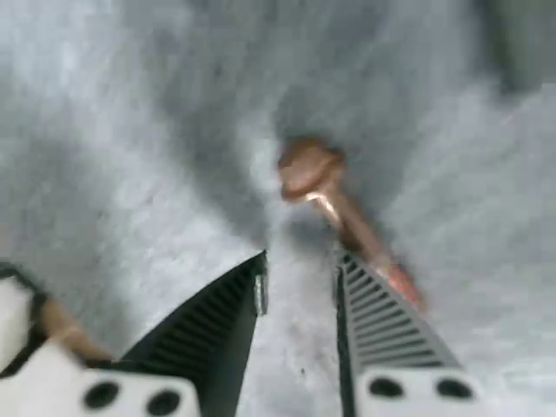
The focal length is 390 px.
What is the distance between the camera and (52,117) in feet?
0.37

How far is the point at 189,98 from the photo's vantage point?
0.11 metres

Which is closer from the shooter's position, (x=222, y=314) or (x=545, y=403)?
(x=222, y=314)

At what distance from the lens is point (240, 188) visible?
0.392 feet

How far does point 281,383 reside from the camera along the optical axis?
15.5 centimetres

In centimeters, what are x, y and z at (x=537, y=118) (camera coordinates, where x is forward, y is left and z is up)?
(10.8, -7.1, 2.5)

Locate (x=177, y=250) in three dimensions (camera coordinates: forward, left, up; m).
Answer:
(0.130, 0.033, -0.014)

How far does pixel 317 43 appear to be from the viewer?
101 mm

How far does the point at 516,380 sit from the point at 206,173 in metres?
0.14

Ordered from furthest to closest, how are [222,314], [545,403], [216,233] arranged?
[545,403] > [216,233] > [222,314]

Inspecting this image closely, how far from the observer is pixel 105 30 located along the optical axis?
0.10 metres

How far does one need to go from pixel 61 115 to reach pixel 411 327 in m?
0.11

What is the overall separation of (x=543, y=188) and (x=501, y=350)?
6.5 cm

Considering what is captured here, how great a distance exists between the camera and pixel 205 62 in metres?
0.10

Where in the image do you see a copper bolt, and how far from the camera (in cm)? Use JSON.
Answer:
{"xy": [347, 221], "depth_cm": 12.1}

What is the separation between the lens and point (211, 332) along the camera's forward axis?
9.7 centimetres

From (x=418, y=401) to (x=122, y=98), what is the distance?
101 millimetres

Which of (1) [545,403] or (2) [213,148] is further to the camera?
(1) [545,403]
